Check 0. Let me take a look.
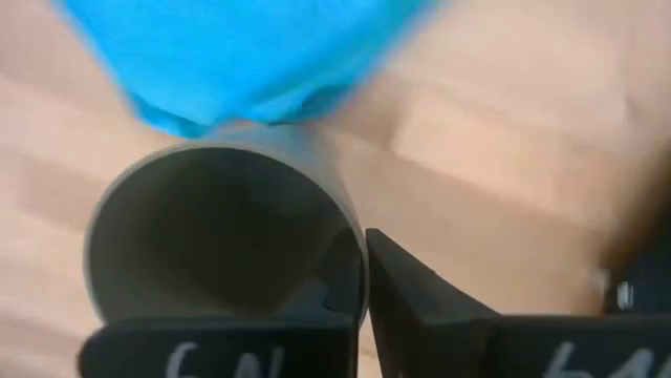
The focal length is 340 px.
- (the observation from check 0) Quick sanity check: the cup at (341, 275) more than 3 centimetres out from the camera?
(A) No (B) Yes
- B
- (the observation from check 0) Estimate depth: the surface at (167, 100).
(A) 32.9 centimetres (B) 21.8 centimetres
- B
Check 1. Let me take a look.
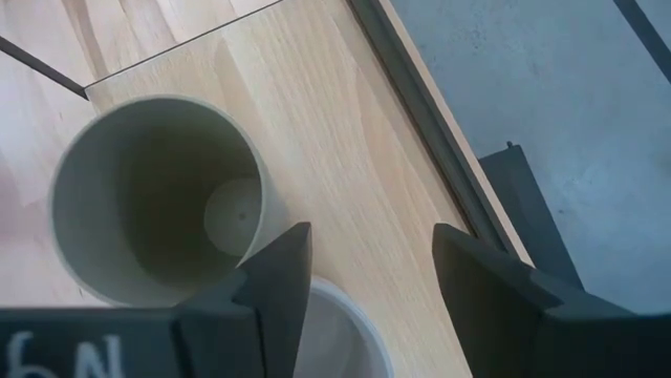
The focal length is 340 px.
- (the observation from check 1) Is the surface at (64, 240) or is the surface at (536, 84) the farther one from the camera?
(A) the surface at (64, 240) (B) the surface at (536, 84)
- B
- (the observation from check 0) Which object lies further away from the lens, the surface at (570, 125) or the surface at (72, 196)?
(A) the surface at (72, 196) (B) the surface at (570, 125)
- A
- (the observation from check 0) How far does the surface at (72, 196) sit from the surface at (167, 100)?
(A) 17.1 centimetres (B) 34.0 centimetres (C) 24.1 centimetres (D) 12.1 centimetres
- D
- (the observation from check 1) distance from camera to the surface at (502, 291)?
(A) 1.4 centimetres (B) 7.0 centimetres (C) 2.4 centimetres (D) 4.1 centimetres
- B
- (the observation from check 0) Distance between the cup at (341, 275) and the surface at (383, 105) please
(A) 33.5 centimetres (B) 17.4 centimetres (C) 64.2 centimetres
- B
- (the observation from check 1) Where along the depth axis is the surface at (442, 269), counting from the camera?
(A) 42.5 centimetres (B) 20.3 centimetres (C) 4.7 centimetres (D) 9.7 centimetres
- D
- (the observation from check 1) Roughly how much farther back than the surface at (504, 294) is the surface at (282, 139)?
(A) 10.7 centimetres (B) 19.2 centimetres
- B
